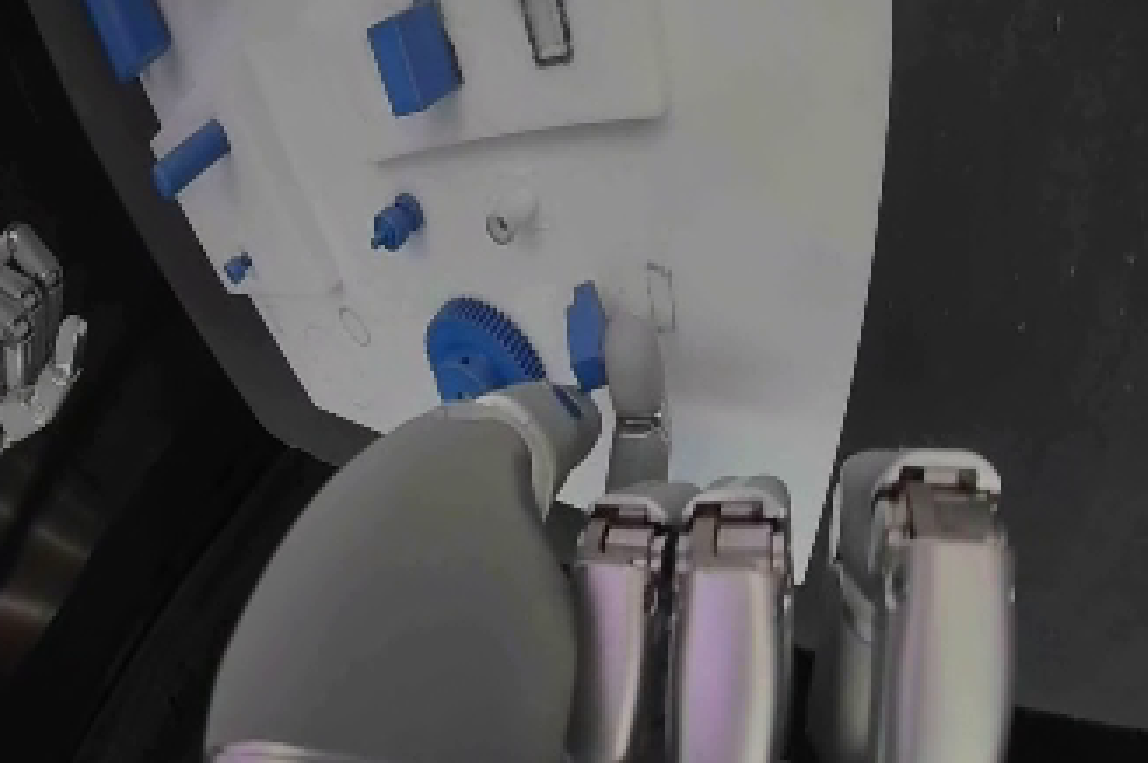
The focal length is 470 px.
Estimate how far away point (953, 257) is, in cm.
8.8
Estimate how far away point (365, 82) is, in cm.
13.3
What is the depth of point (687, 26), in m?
0.089
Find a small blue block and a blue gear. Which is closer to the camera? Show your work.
Small blue block: pixel (414, 57), depth ≈ 10.4 cm
Blue gear: pixel (474, 348), depth ≈ 18.8 cm
Comparison: 10.4 < 18.8
Answer: small blue block
